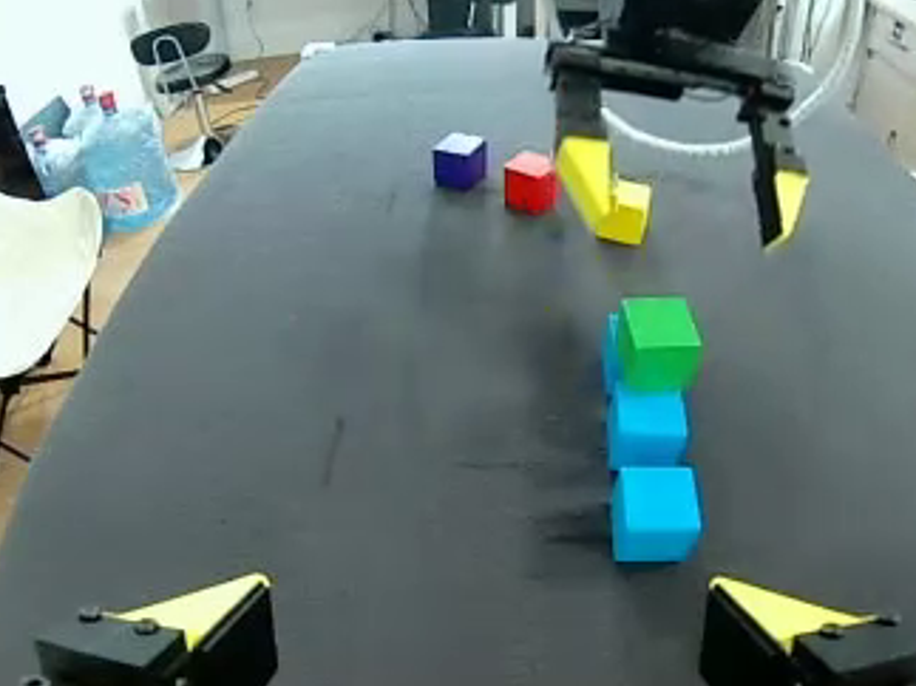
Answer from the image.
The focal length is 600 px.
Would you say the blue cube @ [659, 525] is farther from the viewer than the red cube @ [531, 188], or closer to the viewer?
closer
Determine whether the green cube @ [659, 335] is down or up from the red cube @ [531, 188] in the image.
down
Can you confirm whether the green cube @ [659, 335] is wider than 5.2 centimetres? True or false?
false
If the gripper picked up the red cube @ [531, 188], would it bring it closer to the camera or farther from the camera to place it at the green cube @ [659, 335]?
closer
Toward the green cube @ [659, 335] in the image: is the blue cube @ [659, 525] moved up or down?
up
